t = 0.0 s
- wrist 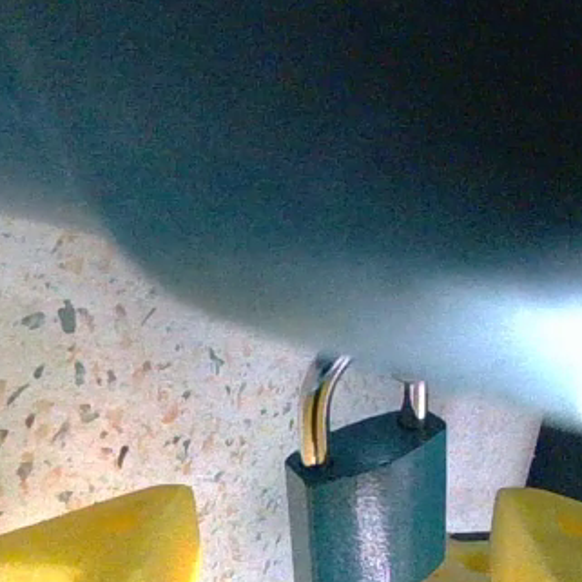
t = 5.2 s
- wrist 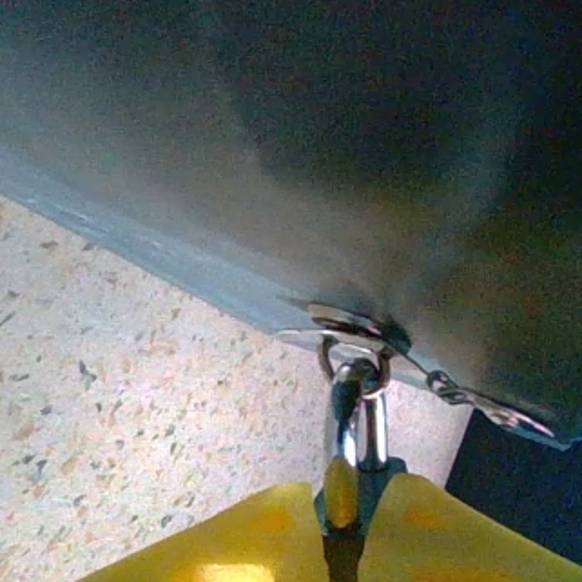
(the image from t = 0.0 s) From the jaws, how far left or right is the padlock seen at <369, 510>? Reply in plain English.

To be in line with the padlock seen at <369, 510>, the fingertips should slide 0.004 meters to the right.

